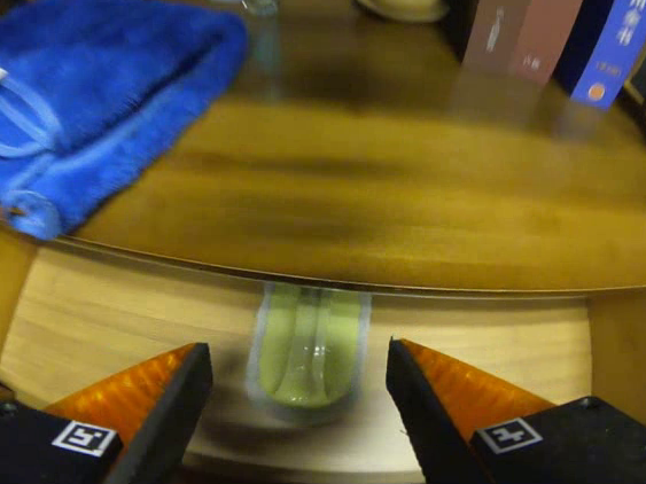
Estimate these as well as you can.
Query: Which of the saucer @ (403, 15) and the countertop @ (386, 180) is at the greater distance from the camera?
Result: saucer
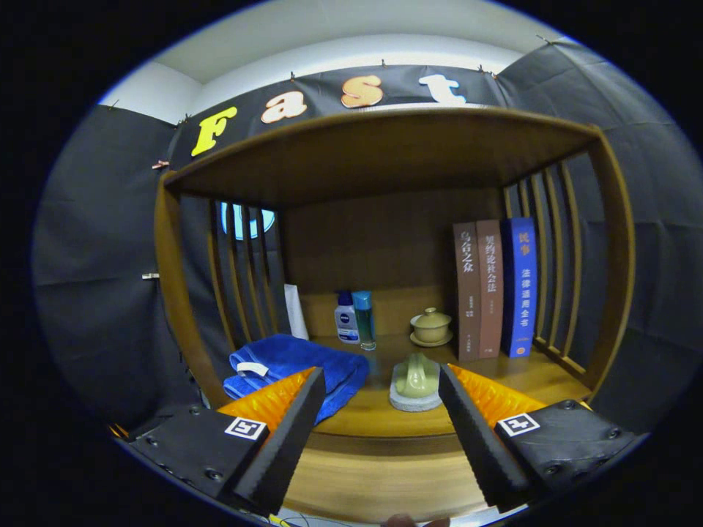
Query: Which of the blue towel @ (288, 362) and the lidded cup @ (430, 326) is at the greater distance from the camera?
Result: lidded cup
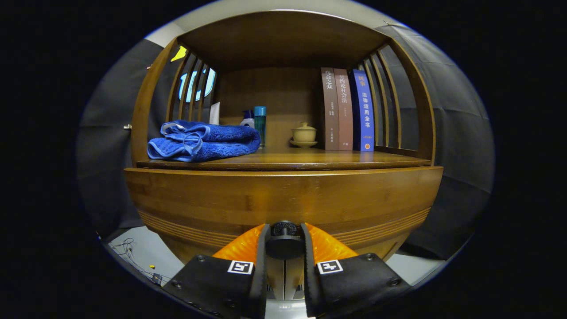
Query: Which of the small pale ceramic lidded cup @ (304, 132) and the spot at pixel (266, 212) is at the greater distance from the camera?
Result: small pale ceramic lidded cup @ (304, 132)
